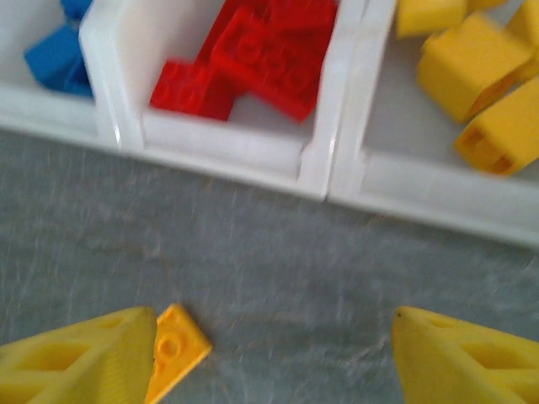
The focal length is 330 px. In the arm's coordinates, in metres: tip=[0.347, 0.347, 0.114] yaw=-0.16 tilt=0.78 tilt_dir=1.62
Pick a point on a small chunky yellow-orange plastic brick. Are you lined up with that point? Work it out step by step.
Small chunky yellow-orange plastic brick: pixel (419, 17)
Where the gripper would land if it went straight down: (308, 312)
Gap right in the image ≈ 0.069 m
Gap up in the image ≈ 0.150 m
Image right, in the arm's axes = (cos(yaw), sin(yaw)) = (cos(-0.16), sin(-0.16)) = (0.987, -0.159)
Image up, in the arm's axes = (-sin(yaw), cos(yaw)) = (0.159, 0.987)
Move = gap right · image right + gap up · image up = 0.069 · (0.987, -0.159) + 0.150 · (0.159, 0.987) = (0.092, 0.137) m
New position = tip + move = (0.347, 0.347) + (0.092, 0.137) = (0.439, 0.484) m
Length of the move = √(0.092² + 0.137²) = 0.165 m
Lined up (within 0.02 m)? 0.165 ≥ 0.02, so no
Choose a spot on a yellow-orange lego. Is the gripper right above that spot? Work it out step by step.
Yellow-orange lego: pixel (470, 63)
Where the gripper would land if it went straight down: (308, 312)
Gap right in the image ≈ 0.090 m
Gap up in the image ≈ 0.120 m
Image right, in the arm's axes = (cos(yaw), sin(yaw)) = (cos(-0.16), sin(-0.16)) = (0.987, -0.159)
Image up, in the arm's axes = (-sin(yaw), cos(yaw)) = (0.159, 0.987)
Move = gap right · image right + gap up · image up = 0.090 · (0.987, -0.159) + 0.120 · (0.159, 0.987) = (0.108, 0.104) m
New position = tip + move = (0.347, 0.347) + (0.108, 0.104) = (0.455, 0.451) m
Length of the move = √(0.108² + 0.104²) = 0.150 m
Lined up (within 0.02 m)? 0.150 ≥ 0.02, so no
